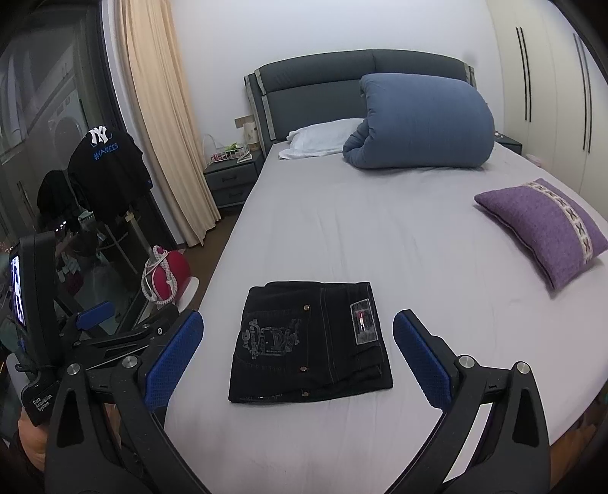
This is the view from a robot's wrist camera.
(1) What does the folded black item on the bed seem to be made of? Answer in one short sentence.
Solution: It seems to be made of fabric.
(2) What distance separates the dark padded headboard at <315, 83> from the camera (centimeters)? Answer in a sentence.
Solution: The dark padded headboard at <315, 83> appears at a camera distance of 152.9 centimetres.
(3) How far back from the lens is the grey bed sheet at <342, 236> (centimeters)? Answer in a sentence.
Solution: The grey bed sheet at <342, 236> is at a depth of 62.1 centimetres.
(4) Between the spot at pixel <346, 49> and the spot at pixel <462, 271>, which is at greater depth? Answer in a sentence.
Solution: Between the spot at pixel <346, 49> and the spot at pixel <462, 271>, the one lying at greater depth is the spot at pixel <346, 49>.
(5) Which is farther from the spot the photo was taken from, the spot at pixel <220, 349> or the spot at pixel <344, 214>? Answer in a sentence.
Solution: Of the pair the spot at pixel <220, 349> and the spot at pixel <344, 214>, the one farther out is the spot at pixel <344, 214>.
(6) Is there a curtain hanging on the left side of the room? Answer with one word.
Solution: Yes
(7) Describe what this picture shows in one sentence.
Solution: A bedroom is seen from behind a gripper with two dark jaws, with a folded black garment, a purple pillow, a white pillow and a rolled blue quilt on a large bed.
